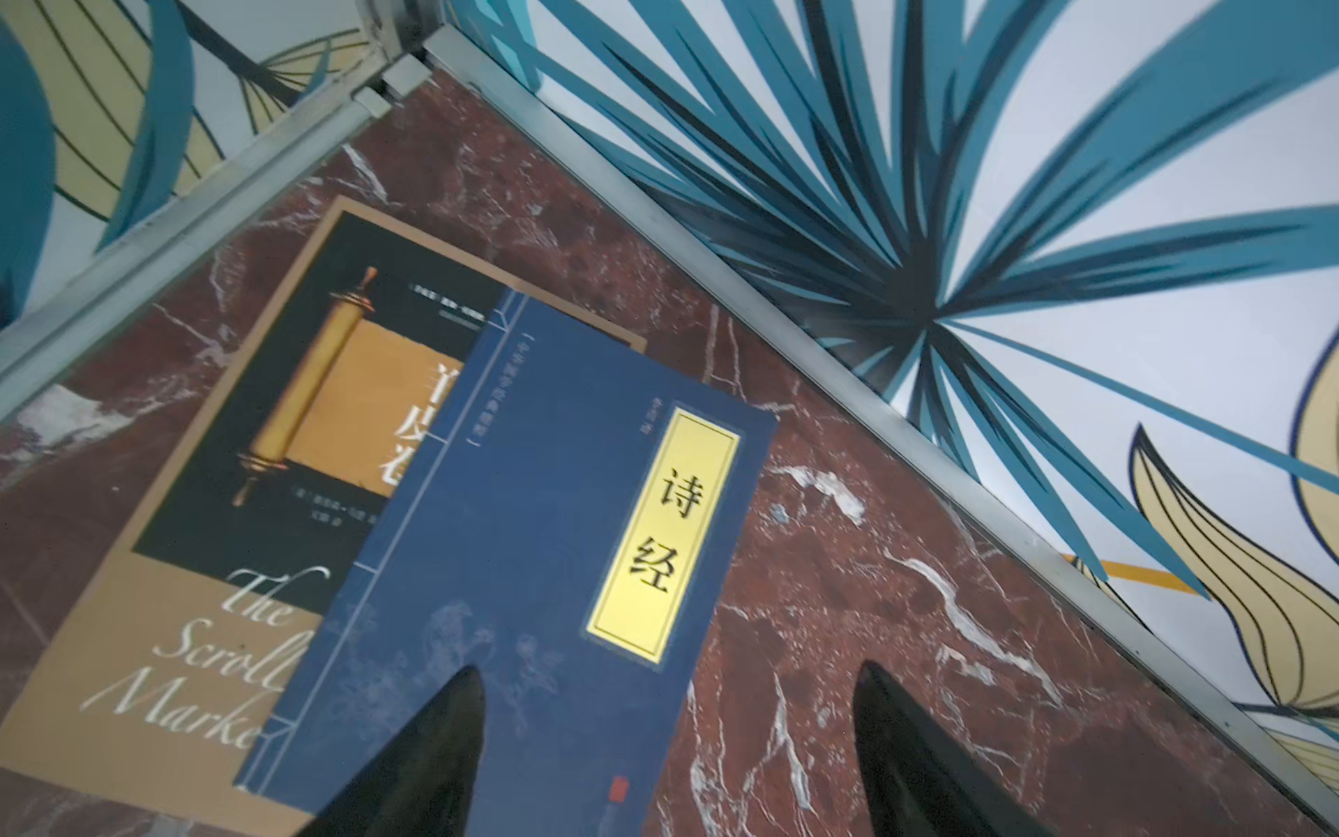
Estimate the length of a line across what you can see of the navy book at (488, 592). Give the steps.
Real span ≈ 13.0 cm
Opposite edges: (370, 535), (686, 688)
Span in the image = √((686 − 370)² + (688 − 535)²) = 351 px
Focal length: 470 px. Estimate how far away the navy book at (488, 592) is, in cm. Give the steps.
Depth = focal length × real span / span in the image = 470 × 13.0 / 351 = 17.4 cm
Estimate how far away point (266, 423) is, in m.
0.18
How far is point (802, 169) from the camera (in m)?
0.21
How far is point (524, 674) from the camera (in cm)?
17.3
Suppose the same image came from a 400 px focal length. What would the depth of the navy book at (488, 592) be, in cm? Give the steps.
Depth = focal length × real span / span in the image = 400 × 13.0 / 351 = 14.8 cm
